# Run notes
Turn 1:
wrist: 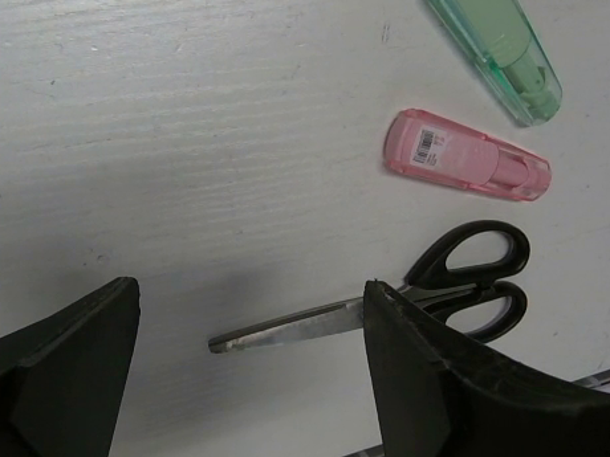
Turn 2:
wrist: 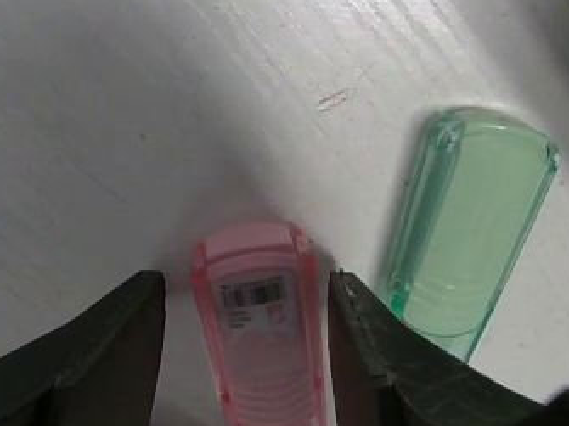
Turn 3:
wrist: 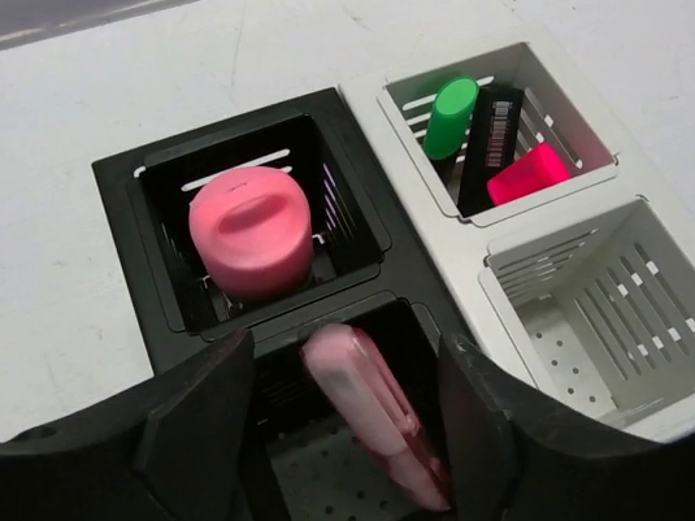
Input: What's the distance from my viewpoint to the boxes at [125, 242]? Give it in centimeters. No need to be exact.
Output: ~19 cm
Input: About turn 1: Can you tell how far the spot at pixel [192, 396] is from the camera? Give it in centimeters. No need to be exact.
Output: ~23 cm
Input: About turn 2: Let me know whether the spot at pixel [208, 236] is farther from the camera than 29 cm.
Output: no
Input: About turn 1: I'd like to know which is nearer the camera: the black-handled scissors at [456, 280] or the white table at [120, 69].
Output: the white table
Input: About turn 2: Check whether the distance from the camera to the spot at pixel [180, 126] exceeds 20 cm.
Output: no
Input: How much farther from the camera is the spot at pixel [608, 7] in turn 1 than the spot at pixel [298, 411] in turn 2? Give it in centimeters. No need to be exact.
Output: 9 cm
